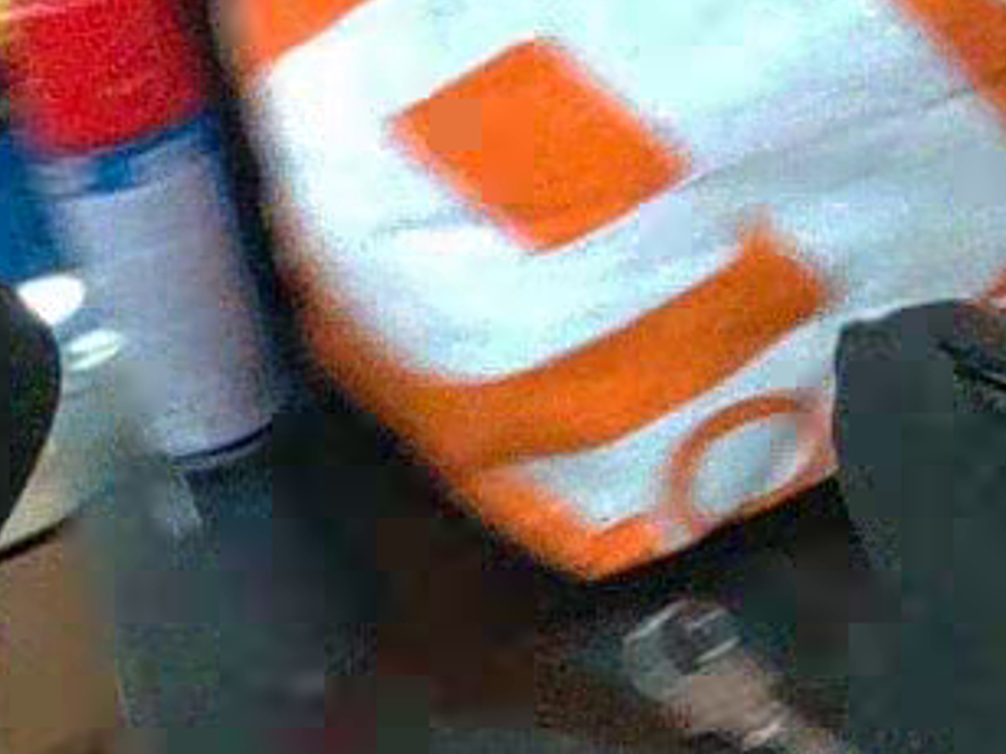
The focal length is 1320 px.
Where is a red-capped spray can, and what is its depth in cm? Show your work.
Location: (109, 73)
Opposite edges: (65, 235), (227, 183)
Span in the image = √((227 - 65)² + (235 - 183)²) = 170 px
Physical span ≈ 6.1 cm
Depth = focal length × physical span / span in the image = 1320 × 6.1 / 170 = 47.4 cm
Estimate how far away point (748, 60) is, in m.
0.355
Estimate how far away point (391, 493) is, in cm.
49.4
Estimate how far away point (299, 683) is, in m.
0.429
